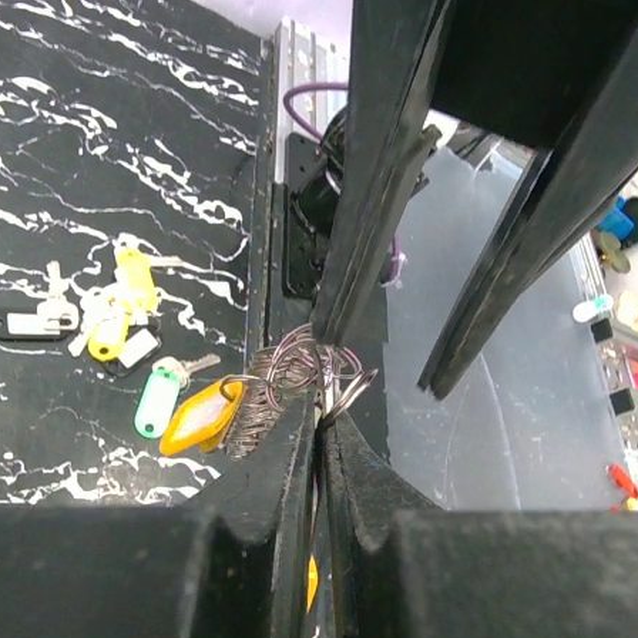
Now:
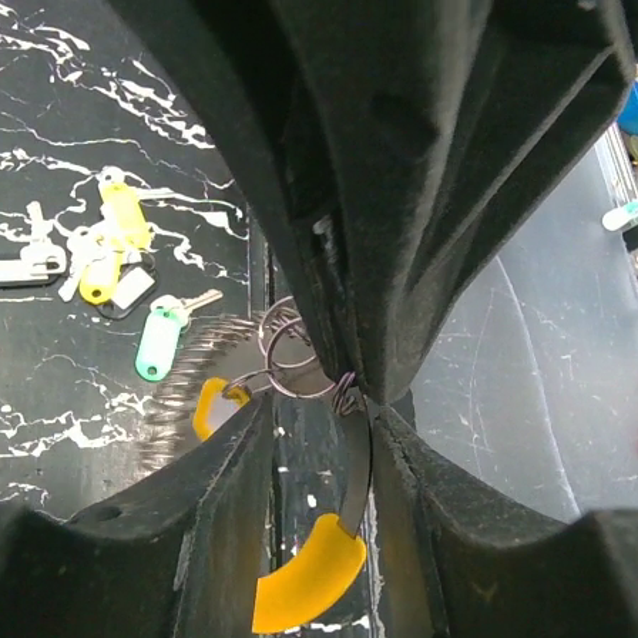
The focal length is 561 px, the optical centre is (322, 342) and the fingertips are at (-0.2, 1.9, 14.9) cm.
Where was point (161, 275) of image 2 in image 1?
[164, 338]
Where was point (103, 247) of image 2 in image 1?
[113, 307]
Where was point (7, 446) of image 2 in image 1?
[6, 492]
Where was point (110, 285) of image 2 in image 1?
[117, 344]
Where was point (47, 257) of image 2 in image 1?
[61, 313]
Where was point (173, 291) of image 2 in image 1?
[174, 353]
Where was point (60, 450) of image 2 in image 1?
[56, 500]
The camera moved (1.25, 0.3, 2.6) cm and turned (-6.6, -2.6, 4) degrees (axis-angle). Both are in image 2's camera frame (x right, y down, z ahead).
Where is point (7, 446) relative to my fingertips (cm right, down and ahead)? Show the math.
Match in image 1: (6, 492)
Lens distortion: small
With the camera's turn undone = (6, 492) rotated by (6.6, 2.6, -4) degrees = (55, 442)
Disparity in x = 55 - 7 = 48 px
Pixels from centre = 55 - 322 = -267 px
Depth = (focal length × move right - pixels from centre × move ahead) / disparity = (561 × 1.25 - (-267) × 2.6) / 48 = (701.25 - (-694.2)) / 48 = 1395.45 / 48 = 29.1 cm
Right of the camera ≈ -16.5 cm
Down from the camera ≈ 5.5 cm
Offset = (right, down, depth) - fingertips = (-16.5, 5.5, 29.1) - (-0.2, 1.9, 14.9) = (-16.3, 3.6, 14.2) cm
If I closed now, would that point be between the fingertips? no
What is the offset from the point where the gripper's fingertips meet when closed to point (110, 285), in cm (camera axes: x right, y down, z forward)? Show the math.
Match in image 1: (117, 344)
Lens distortion: small
With the camera's turn undone = (117, 344) rotated by (6.6, 2.6, -4) degrees = (143, 293)
Disparity in x = 143 - 110 = 33 px
Pixels from centre = 143 - 322 = -179 px
Depth = (focal length × move right - pixels from centre × move ahead) / disparity = (561 × 1.25 - (-179) × 2.6) / 33 = (701.25 - (-465.4)) / 33 = 1166.65 / 33 = 35.4 cm
Right of the camera = (x - centre x) × depth / focal length = (110 - 322) × 35.4 / 561 = -13.4 cm
Down from the camera = (y - centre y) × depth / focal length = (285 - 342) × 35.4 / 561 = -3.6 cm
Offset = (right, down, depth) - fingertips = (-13.4, -3.6, 35.4) - (-0.2, 1.9, 14.9) = (-13.2, -5.5, 20.5) cm
If I closed now, would that point be between the fingertips? no
